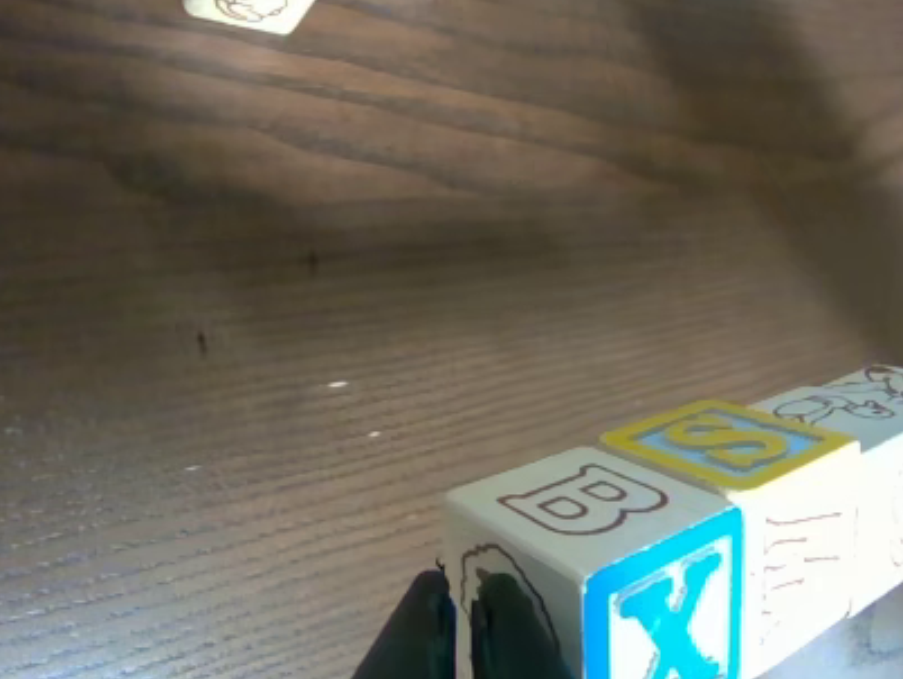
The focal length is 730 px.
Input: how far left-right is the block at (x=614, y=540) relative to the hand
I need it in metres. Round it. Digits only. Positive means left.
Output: -0.02
